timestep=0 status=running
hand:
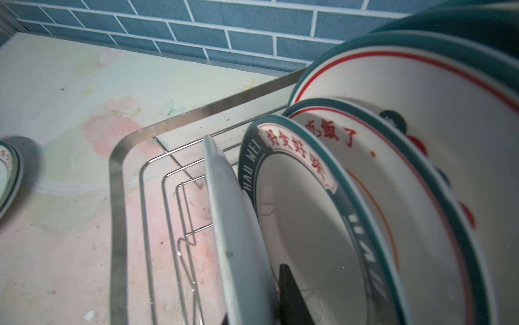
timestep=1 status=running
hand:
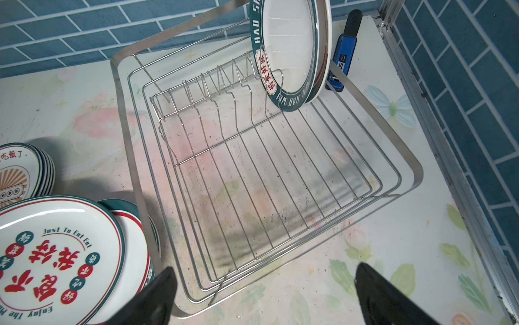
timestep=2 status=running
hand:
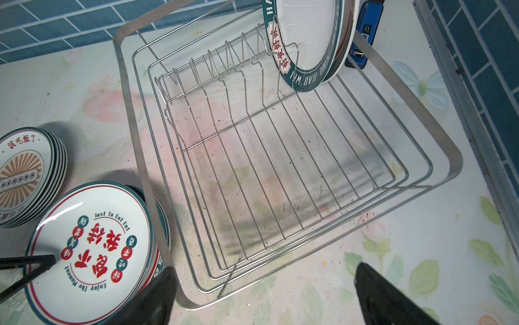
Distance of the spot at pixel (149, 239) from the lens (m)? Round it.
0.29 m or so.

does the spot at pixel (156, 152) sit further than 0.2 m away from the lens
Yes.

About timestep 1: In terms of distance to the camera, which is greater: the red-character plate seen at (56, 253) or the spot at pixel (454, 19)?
The spot at pixel (454, 19) lies farther out.

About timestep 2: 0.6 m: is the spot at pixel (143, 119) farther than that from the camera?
No.

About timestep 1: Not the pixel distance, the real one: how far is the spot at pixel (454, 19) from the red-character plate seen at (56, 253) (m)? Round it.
Approximately 0.79 m.

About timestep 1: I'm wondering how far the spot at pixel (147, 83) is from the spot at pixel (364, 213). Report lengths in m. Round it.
0.54 m

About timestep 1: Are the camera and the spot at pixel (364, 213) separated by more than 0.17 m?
Yes.

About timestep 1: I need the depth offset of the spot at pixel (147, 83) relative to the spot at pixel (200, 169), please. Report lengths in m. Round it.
It's 0.09 m deeper.

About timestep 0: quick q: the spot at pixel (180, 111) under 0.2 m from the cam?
No.

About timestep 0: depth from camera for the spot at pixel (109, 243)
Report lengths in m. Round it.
I'd estimate 0.25 m.

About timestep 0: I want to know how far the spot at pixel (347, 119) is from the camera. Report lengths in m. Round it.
I'd estimate 0.10 m.

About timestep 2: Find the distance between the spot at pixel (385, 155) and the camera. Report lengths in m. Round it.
Maybe 0.30 m.

